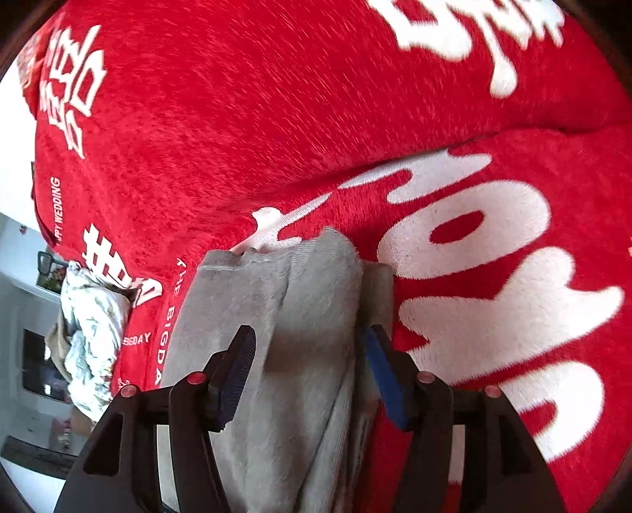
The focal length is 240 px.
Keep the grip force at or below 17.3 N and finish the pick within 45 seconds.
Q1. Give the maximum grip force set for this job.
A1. The maximum grip force is 17.3 N.

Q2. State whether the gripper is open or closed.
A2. Open, fingers apart

Q3. How much distance separates the camera from the grey garment at [308, 300]? Answer in cm.
A3. It's about 14.9 cm away.

Q4. Judging by depth only, is the red blanket at [257, 118] nearer to the viewer than the spot at [273, 233]? Write 1 for yes and 0 for no.
A4. 1

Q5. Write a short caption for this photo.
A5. Gripper over grey cloth on red fabric

Q6. Any idea how far the spot at [216, 337] is from the red blanket at [257, 118]? Answer in cm.
A6. About 17.5 cm, straight-line.

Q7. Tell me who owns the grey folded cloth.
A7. I can't tell who owns it from the photo.

